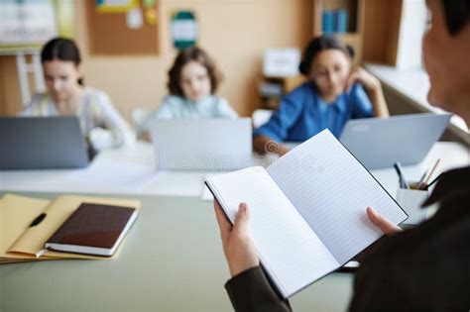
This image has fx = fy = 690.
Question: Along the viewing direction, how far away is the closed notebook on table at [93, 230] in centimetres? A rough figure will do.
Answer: roughly 143 cm

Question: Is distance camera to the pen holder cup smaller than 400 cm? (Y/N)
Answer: Y

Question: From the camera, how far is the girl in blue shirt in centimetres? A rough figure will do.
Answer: roughly 223 cm

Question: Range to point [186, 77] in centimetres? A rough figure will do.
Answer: roughly 231 cm

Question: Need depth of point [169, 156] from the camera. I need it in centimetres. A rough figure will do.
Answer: roughly 178 cm

